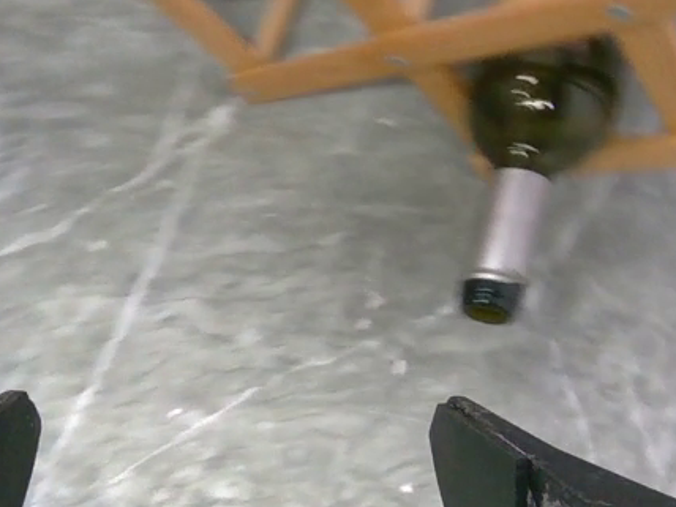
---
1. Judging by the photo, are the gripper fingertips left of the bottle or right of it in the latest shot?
Left.
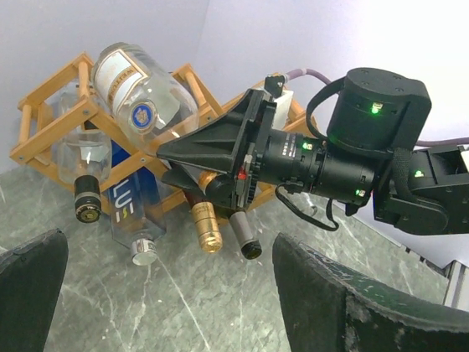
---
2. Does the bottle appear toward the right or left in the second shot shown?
Left.
